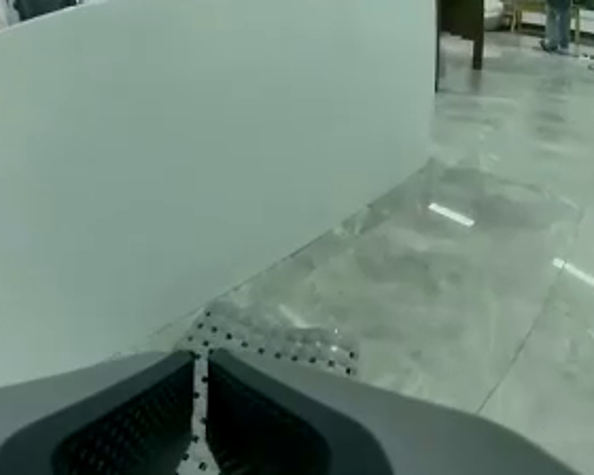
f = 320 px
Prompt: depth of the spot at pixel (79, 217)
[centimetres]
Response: The camera is 36.8 cm from the spot at pixel (79, 217).

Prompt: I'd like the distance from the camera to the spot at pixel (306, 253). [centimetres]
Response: 73.5 cm from the camera.

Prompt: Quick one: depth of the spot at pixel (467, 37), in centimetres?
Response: Looks like 190.3 cm.

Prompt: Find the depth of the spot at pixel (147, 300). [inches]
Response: Close to 20.4 in.

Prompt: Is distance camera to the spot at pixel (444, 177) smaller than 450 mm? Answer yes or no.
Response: No

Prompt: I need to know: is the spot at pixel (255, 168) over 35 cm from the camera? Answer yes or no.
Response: Yes

